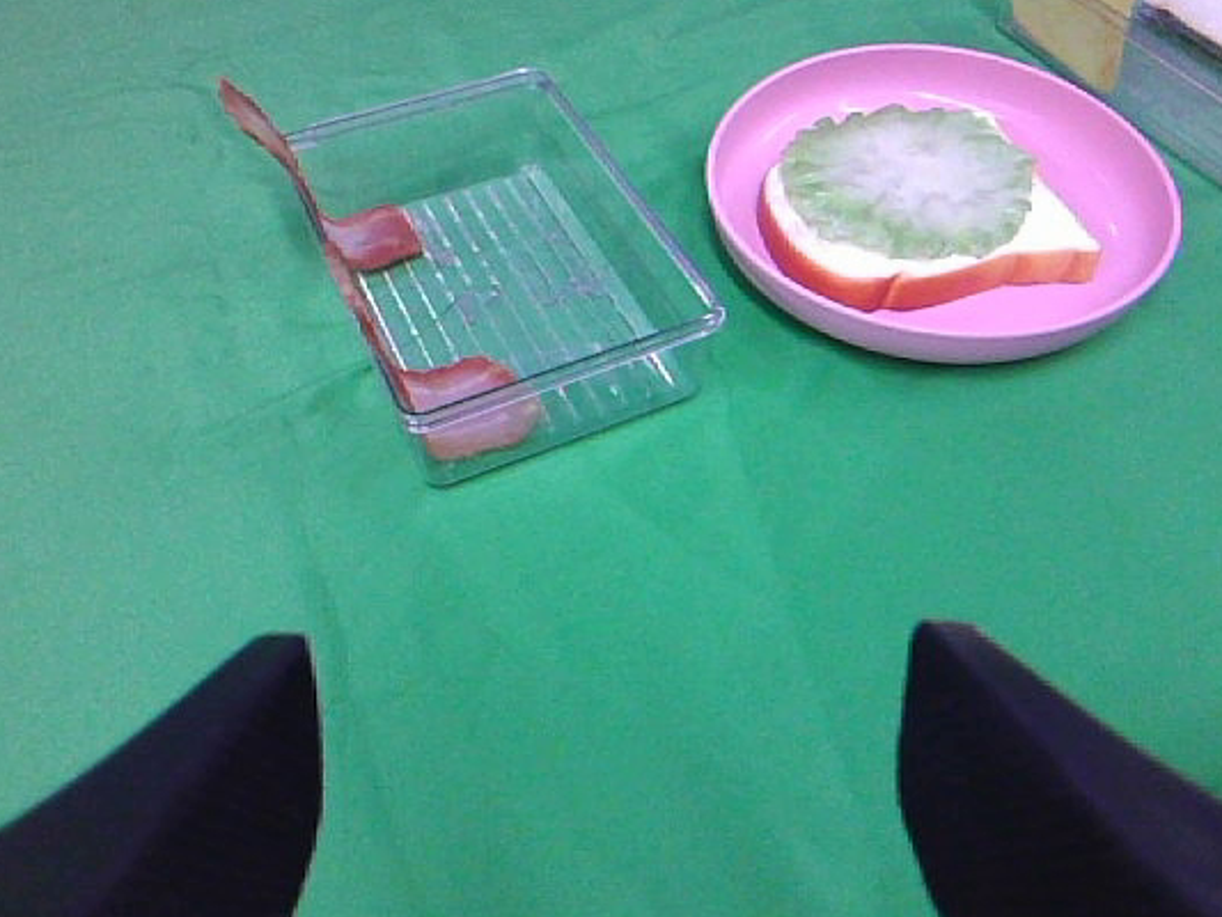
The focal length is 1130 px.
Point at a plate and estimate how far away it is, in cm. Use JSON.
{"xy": [1092, 152], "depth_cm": 55.1}
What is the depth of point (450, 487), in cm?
44.3
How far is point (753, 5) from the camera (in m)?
0.674
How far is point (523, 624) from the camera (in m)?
0.403
